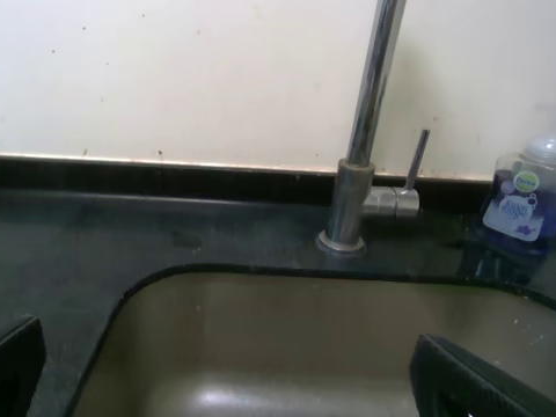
Q1. Which side of the soap bottle at x=536, y=184, right or left in the camera view, faces away from the faucet?
A1. right

Q2. A curtain drawn across the picture starting from the right side would cover which first, the faucet or the soap bottle at x=536, y=184?
A2. the soap bottle

